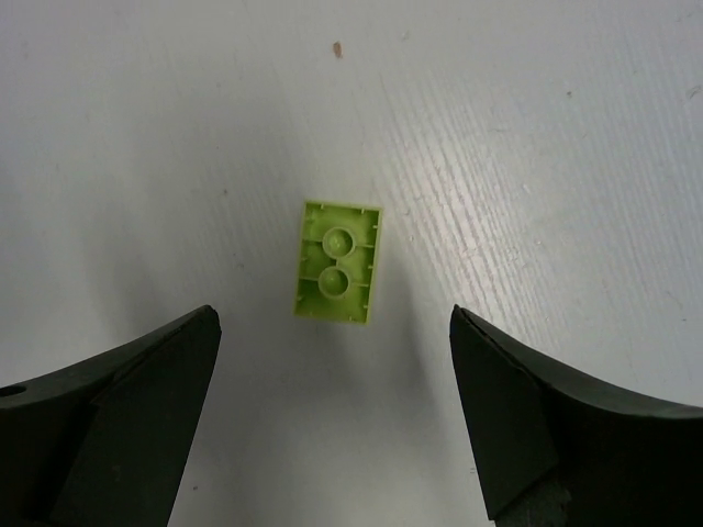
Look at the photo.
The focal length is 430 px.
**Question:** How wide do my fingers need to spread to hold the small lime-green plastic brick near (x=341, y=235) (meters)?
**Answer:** Looks like 0.031 m.

